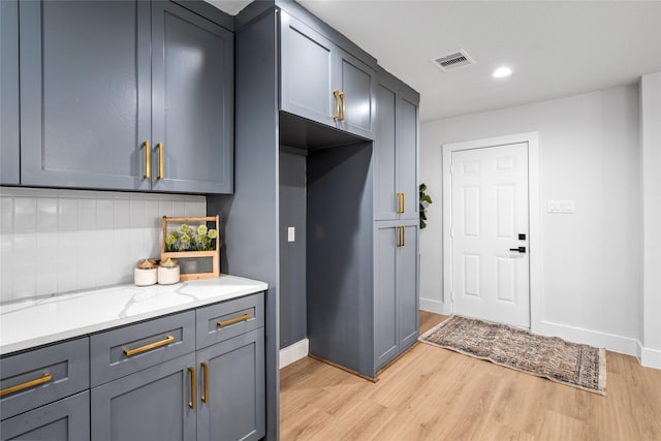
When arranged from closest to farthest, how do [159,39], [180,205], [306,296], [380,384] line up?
[159,39] < [180,205] < [380,384] < [306,296]

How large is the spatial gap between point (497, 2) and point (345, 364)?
2.67m

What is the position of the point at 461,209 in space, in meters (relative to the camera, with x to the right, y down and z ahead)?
(1.57, -0.14, 3.95)

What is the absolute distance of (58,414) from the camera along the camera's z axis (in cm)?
110

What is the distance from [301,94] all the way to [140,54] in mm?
799

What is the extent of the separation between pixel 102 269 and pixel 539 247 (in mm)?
3793

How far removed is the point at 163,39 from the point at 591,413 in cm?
336

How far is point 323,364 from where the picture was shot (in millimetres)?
2770

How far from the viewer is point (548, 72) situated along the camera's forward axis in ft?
9.04

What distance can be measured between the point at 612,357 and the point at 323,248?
276 cm

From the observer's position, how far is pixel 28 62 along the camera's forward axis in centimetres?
127

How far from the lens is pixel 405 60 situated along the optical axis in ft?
8.34

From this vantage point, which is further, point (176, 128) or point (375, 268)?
point (375, 268)

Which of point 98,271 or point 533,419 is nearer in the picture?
point 98,271

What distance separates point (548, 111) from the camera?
338 cm

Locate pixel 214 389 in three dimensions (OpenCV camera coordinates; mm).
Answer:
(-549, 800, 1548)

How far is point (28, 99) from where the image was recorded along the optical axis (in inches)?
49.9

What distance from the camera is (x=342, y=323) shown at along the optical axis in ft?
8.75

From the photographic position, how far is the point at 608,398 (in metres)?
2.29

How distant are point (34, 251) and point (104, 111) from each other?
74 cm

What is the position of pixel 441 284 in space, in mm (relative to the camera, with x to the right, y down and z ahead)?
(1397, 806, 4121)

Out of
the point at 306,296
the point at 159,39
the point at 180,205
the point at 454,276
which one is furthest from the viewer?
the point at 454,276

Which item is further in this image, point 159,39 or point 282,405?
point 282,405
